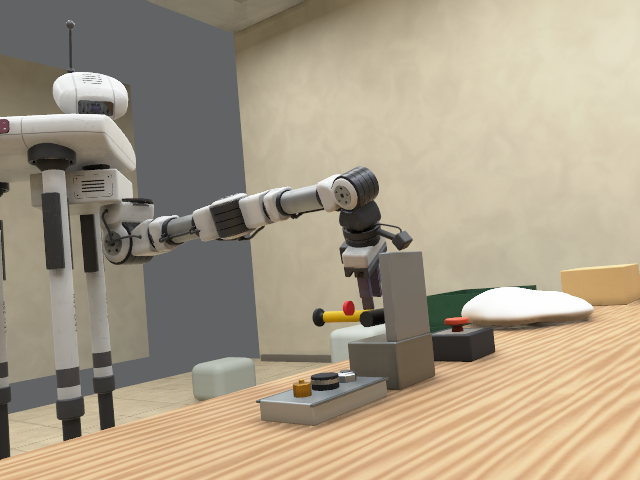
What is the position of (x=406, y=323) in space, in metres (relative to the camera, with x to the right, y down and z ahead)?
(0.148, 0.143, 1.008)

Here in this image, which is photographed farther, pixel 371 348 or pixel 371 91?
pixel 371 91

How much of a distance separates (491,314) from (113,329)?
765.9 cm

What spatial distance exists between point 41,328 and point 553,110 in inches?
259.73

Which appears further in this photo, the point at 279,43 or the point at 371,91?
the point at 279,43

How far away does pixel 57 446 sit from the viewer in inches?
31.69

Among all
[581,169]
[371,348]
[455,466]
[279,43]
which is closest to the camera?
[455,466]

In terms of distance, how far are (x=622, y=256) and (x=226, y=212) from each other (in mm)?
4508

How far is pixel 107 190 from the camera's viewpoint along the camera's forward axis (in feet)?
4.60

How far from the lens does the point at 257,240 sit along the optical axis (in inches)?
290.44

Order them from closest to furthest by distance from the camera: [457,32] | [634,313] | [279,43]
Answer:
[634,313] → [457,32] → [279,43]

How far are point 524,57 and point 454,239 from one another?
1788 millimetres

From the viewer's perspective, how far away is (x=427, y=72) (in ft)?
19.47

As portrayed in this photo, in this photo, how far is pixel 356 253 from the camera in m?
1.04

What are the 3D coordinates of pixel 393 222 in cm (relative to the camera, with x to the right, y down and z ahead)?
(77.2, -18.4, 618.2)

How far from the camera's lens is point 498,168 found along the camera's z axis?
5.49 meters

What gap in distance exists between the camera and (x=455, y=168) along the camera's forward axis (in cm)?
575.4

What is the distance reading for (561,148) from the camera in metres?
5.15

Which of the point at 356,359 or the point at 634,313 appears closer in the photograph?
the point at 356,359

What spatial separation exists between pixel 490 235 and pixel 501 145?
2.767 feet

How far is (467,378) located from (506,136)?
4.81 metres

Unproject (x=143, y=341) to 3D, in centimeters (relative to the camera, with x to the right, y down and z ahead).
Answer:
(-265.1, 152.4, 883.8)

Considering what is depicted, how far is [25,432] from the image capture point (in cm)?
441.3
